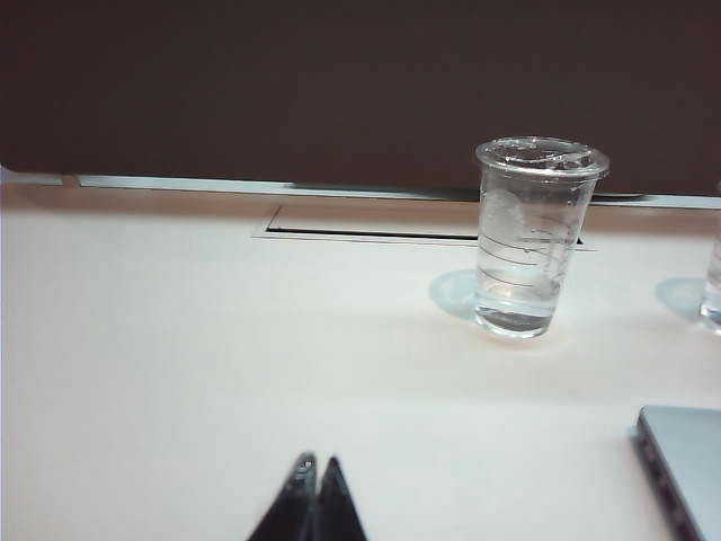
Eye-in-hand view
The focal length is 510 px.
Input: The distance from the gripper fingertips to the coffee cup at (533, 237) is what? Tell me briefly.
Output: roughly 32.0 centimetres
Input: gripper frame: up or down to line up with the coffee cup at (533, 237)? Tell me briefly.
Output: It's down in the gripper's frame.
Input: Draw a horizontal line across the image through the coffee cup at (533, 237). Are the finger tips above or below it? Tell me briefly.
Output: In the image, the finger tips are below the coffee cup at (533, 237).
